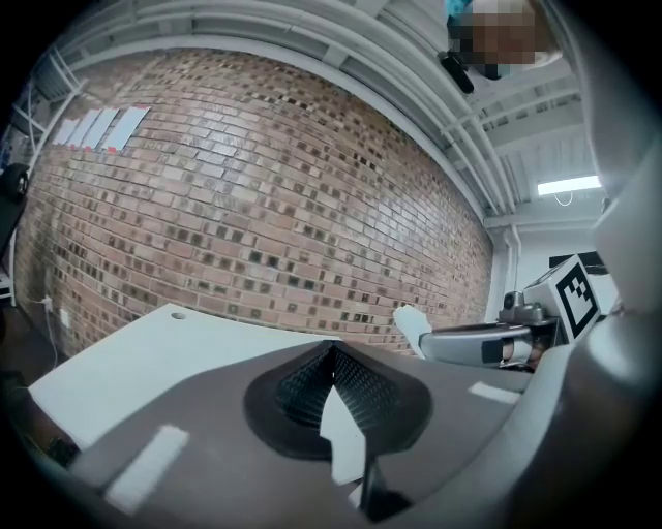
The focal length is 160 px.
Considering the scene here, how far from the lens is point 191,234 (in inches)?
19.77

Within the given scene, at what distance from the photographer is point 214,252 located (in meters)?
0.545

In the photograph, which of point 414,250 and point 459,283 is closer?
point 414,250

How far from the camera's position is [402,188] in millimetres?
968

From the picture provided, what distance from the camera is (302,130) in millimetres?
675

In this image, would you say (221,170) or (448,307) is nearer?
(221,170)

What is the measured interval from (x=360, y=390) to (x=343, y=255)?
719 mm

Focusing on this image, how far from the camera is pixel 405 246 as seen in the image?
3.192 ft

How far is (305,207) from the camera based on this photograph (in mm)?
696

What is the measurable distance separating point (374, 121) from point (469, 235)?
1.631m

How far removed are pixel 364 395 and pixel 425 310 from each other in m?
1.297

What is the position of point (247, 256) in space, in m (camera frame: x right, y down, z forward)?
(-0.340, -0.027, 0.600)

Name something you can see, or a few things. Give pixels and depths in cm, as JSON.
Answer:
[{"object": "tissue", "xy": [412, 325], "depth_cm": 13.8}]

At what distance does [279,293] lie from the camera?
0.657 metres

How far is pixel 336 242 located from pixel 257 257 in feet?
1.236

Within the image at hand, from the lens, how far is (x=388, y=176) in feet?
2.995

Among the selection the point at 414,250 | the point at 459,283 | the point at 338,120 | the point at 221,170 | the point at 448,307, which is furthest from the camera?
the point at 459,283

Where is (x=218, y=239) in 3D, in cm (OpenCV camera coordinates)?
(-45.0, -9.8, 55.0)
